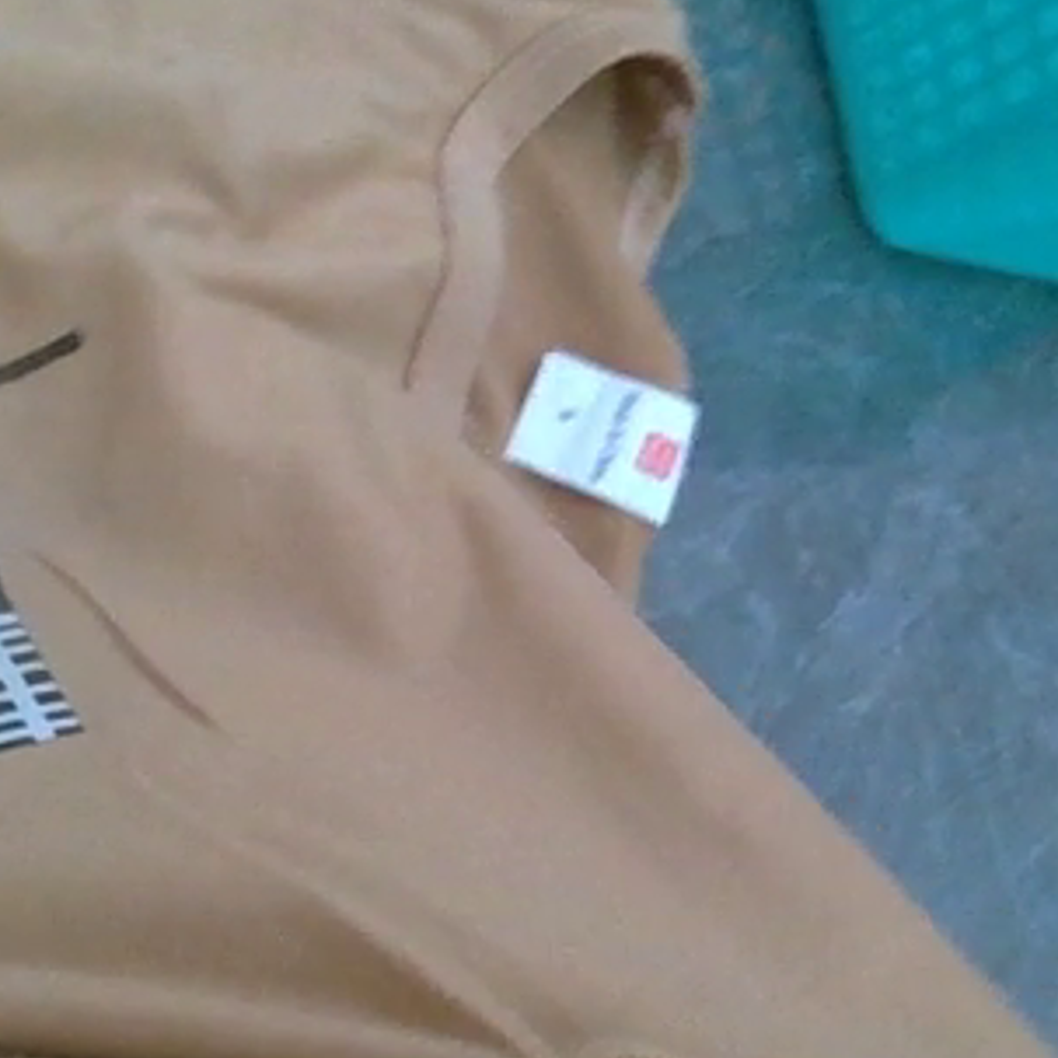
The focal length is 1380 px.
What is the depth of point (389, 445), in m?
0.243
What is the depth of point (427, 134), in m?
0.277
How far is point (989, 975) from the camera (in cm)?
38.2
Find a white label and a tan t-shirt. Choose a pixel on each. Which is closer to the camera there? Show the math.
White label: pixel (598, 434), depth ≈ 28.0 cm
Tan t-shirt: pixel (64, 790), depth ≈ 19.0 cm
Compare the depths: 19.0 < 28.0
Closer to the camera: tan t-shirt
